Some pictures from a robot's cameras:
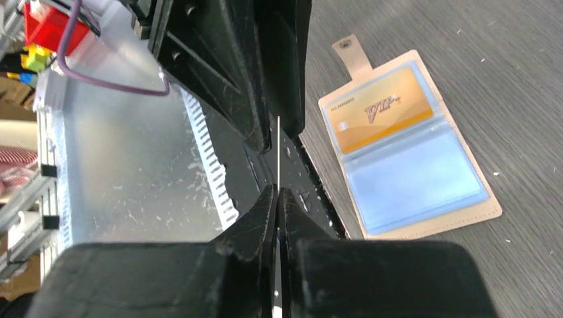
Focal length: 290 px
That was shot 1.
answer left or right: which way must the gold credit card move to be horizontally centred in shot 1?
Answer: Left
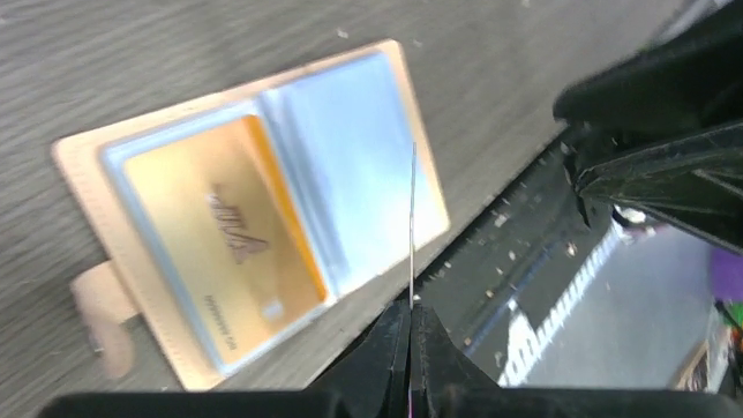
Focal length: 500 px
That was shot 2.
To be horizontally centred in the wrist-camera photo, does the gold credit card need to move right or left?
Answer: Right
